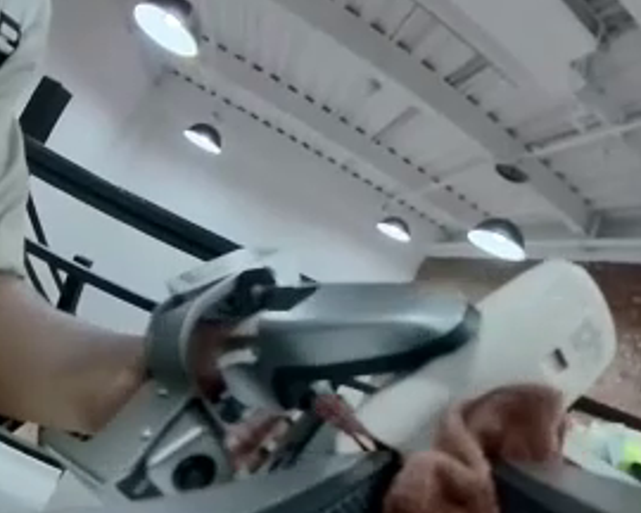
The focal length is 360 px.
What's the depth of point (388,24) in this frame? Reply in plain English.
Along the camera's viewing axis, point (388,24) is 100.1 in out.

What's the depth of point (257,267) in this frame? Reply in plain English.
Along the camera's viewing axis, point (257,267) is 7.6 in out.

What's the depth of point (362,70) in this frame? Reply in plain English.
Along the camera's viewing axis, point (362,70) is 129.1 in out.

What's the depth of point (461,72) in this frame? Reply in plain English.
Along the camera's viewing axis, point (461,72) is 101.3 in out.

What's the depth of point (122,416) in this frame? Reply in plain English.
Along the camera's viewing axis, point (122,416) is 5.6 in out.

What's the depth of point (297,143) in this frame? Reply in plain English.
Along the camera's viewing axis, point (297,143) is 212.2 in out.

